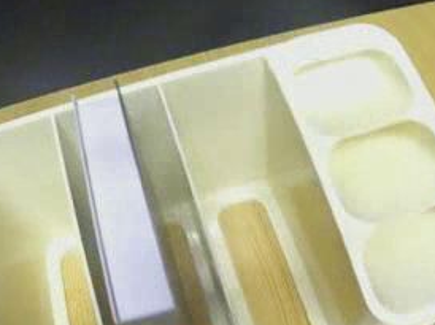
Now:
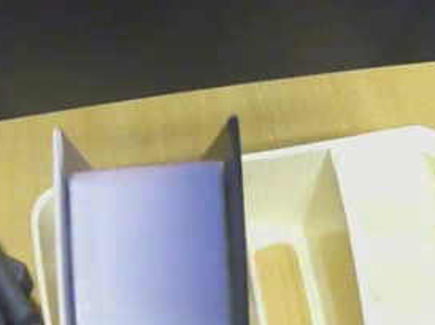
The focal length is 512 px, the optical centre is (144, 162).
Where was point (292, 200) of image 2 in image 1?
[247, 146]
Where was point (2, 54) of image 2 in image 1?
out of view
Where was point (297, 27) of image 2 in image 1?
out of view
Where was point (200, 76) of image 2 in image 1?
[144, 50]
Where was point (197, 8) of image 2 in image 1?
out of view
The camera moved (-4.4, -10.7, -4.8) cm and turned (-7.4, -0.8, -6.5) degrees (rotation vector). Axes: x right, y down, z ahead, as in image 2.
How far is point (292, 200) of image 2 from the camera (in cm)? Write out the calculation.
In image 1: (247, 146)
Lens distortion: too large to triangulate
Depth by eye ≈ 47.9 cm
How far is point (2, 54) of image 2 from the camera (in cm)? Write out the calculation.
In image 1: out of view, so can't triangulate
Depth by eye ≈ 50.9 cm
